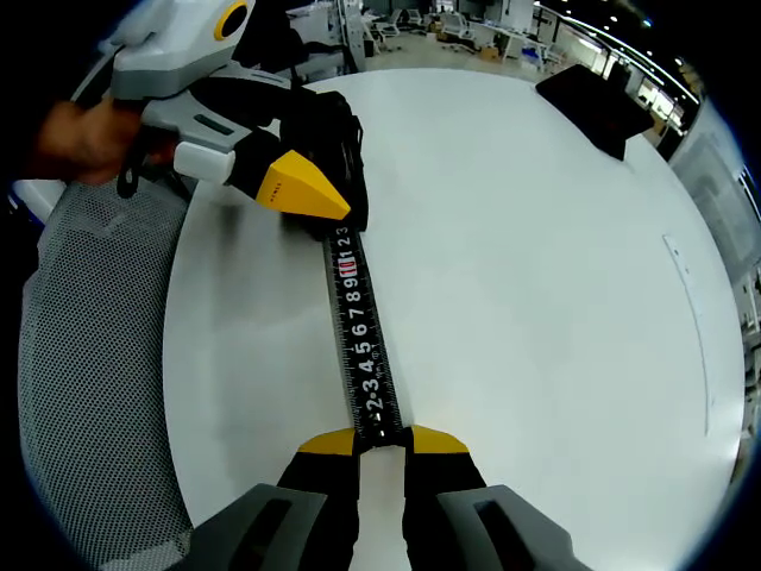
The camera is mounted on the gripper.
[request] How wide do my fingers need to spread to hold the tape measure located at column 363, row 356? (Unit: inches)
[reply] ~0.9 in.
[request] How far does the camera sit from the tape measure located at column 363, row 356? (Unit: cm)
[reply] ~12.0 cm.
